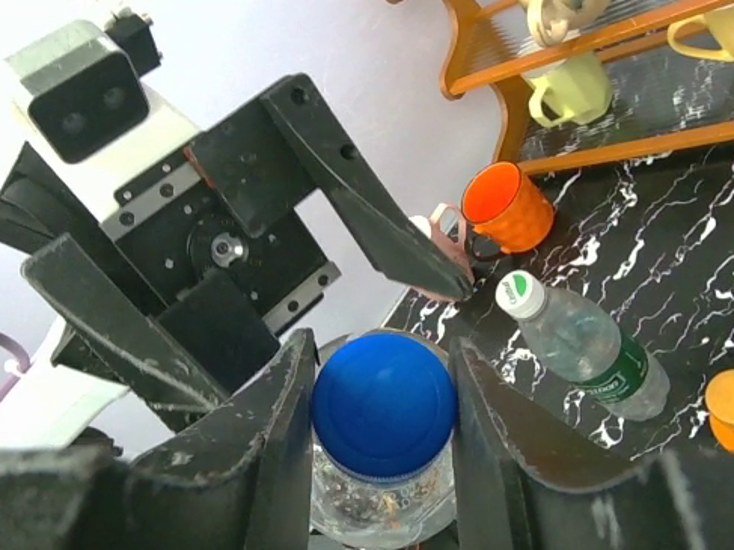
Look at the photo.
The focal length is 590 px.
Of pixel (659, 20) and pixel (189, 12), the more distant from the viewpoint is pixel (189, 12).
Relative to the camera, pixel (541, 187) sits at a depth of seven hundred seventy-three millimetres.
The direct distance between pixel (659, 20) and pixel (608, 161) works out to one hundred ninety-nine millimetres.
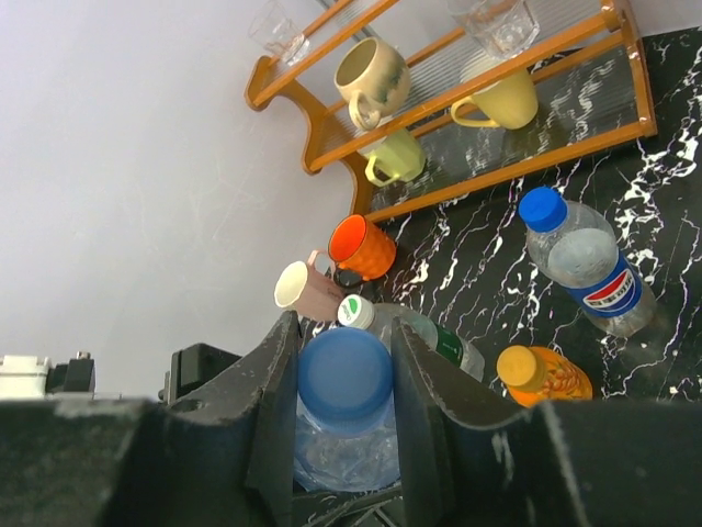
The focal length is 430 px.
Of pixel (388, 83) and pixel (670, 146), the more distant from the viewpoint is pixel (388, 83).
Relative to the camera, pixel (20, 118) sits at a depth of five hundred eighty-nine millimetres.
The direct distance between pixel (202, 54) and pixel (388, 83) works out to three hundred thirty-two millimetres.
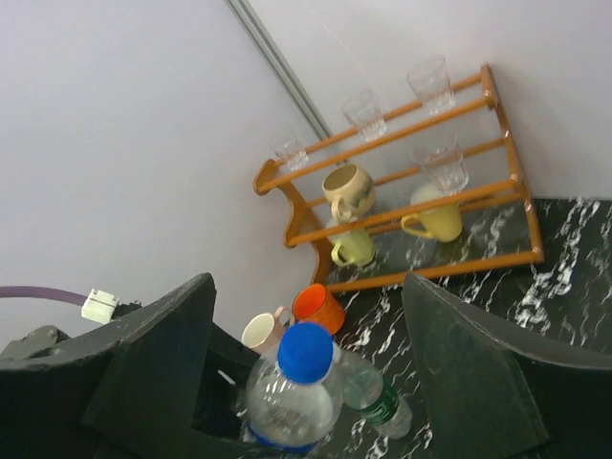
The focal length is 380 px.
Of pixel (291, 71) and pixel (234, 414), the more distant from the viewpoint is pixel (291, 71).
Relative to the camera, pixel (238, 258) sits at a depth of eight hundred ninety-eight millimetres.
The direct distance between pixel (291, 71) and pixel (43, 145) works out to five hundred forty-four millimetres.
